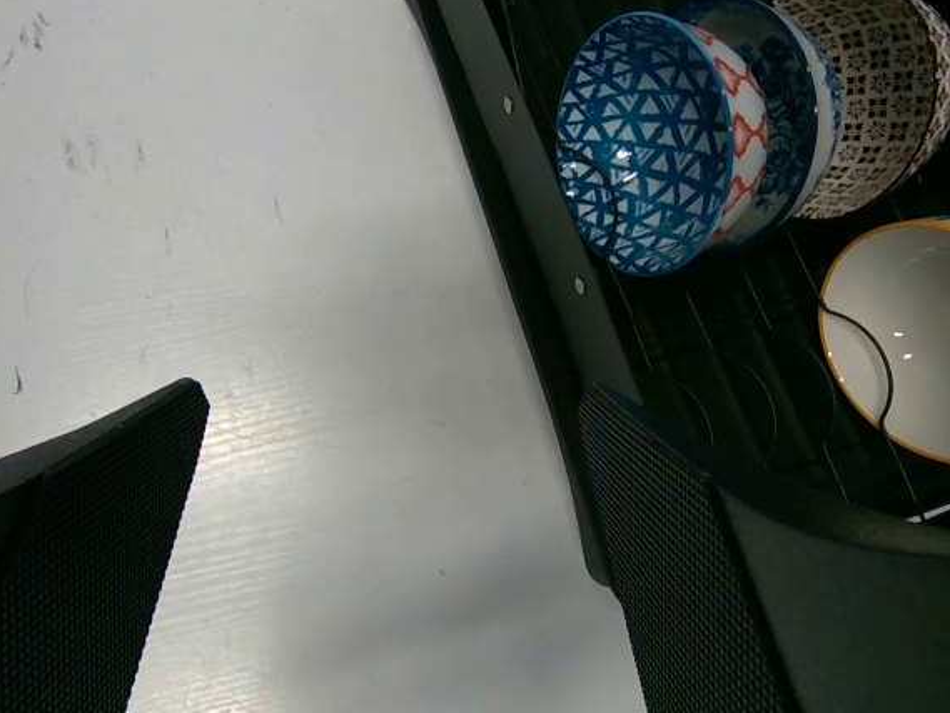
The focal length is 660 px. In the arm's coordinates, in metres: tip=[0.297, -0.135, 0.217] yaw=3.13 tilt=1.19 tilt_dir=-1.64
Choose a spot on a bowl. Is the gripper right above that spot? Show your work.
Bowl: at (889, 283)
Where the gripper would land: (355, 466)
Gap right in the image ~ 0.254 m
Gap up in the image ~ 0.086 m
Image right, in the arm's axes = (cos(yaw), sin(yaw)) = (cos(3.13), sin(3.13)) = (-1.000, 0.012)
Image up, in the arm's axes = (-sin(yaw), cos(yaw)) = (-0.012, -1.000)
Move = gap right * image right + gap up * image up = 0.254 * (-1.000, 0.012) + 0.086 * (-0.012, -1.000) = (-0.255, -0.083) m
Target = tip + move = (0.297, -0.135) + (-0.255, -0.083) = (0.042, -0.218) m
Length of the move = sqrt((-0.255)**2 + (-0.083)**2) = 0.268 m
Lined up (within 0.02 m)? 0.268 >= 0.02, so no
